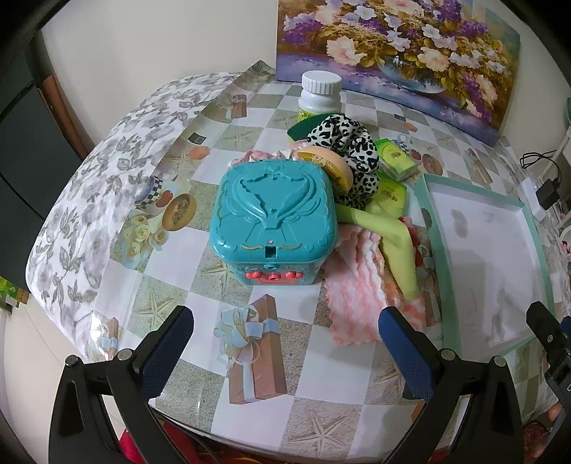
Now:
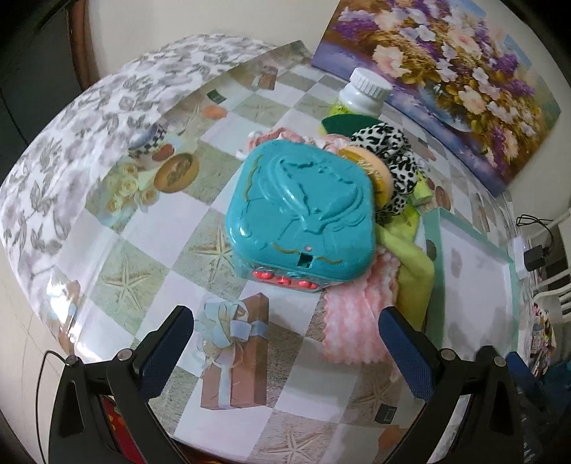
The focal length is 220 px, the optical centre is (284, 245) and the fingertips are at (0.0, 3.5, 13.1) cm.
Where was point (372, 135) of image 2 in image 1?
[322, 131]
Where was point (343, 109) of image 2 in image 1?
[305, 114]
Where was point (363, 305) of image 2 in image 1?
[363, 285]
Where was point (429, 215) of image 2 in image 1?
[418, 184]
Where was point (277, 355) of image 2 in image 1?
[290, 346]
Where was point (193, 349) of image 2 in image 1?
[217, 353]
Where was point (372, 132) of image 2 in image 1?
[322, 128]
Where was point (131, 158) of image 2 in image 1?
[138, 210]
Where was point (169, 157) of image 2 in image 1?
[170, 201]
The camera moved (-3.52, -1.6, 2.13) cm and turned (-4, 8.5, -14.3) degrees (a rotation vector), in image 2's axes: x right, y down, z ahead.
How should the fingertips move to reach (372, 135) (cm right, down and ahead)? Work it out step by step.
Same point in image 1: (322, 131)
Lens distortion: too large to triangulate
Depth by eye ≈ 14.7 cm
Right of the camera ≈ 6.9 cm
Down from the camera ≈ -8.6 cm
From the fingertips = (right, down, depth) - fingertips = (6.9, -8.6, 14.7) - (0.0, 3.5, 13.1) = (6.9, -12.1, 1.6) cm
If I closed now, would that point be between the fingertips? no
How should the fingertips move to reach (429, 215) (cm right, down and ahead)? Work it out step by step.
Same point in image 1: (418, 184)
Lens distortion: too large to triangulate
Depth by eye ≈ 23.4 cm
Right of the camera ≈ 18.6 cm
Down from the camera ≈ -3.9 cm
From the fingertips = (right, down, depth) - fingertips = (18.6, -3.9, 23.4) - (0.0, 3.5, 13.1) = (18.6, -7.4, 10.3) cm
If I closed now, would that point be between the fingertips? no
